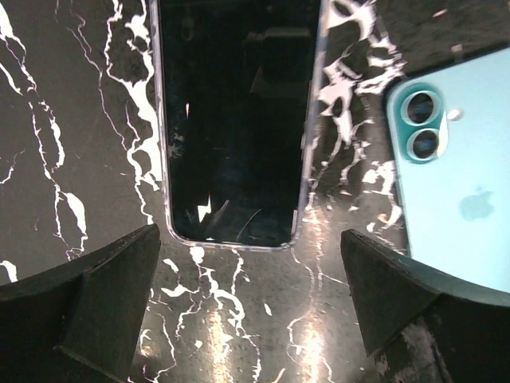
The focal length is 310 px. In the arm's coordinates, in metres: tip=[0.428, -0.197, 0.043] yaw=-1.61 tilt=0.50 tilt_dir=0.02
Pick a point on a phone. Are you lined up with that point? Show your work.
Phone: pixel (236, 59)
Where the gripper would land: (254, 210)
Error right in the image ≈ -0.009 m
Error up in the image ≈ 0.079 m
Image right, in the arm's axes = (cos(yaw), sin(yaw)) = (cos(-1.61), sin(-1.61)) = (-0.039, -0.999)
Image up, in the arm's axes = (-sin(yaw), cos(yaw)) = (0.999, -0.039)
Move = error right * image right + error up * image up = -0.009 * (-0.039, -0.999) + 0.079 * (0.999, -0.039) = (0.079, 0.006) m
New position = tip + move = (0.428, -0.197) + (0.079, 0.006) = (0.507, -0.191) m
Length of the move = sqrt(0.079^2 + 0.006^2) = 0.079 m
Lined up (within 0.02 m)? 0.079 >= 0.02, so no
